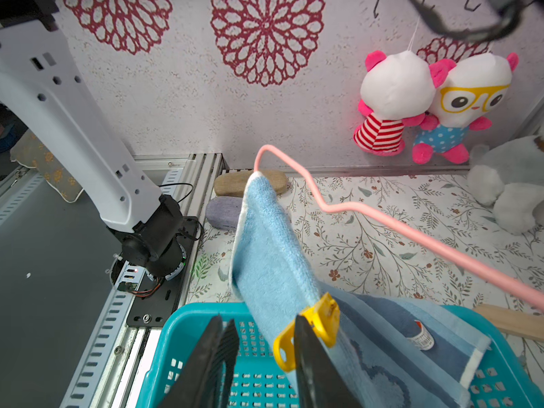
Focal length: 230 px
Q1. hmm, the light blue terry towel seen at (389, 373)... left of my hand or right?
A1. right

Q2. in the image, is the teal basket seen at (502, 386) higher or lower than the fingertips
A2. lower

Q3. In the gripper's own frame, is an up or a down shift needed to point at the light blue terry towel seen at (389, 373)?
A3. down

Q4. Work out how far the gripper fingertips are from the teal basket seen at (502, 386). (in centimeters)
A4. 28.6 centimeters

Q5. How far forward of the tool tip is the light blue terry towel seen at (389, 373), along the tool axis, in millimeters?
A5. 66 millimeters

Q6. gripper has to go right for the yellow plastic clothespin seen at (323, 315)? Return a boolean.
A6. true

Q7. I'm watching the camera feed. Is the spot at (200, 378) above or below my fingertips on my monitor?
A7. below

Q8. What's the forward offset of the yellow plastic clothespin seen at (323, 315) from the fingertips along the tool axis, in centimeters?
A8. 0.8 centimeters

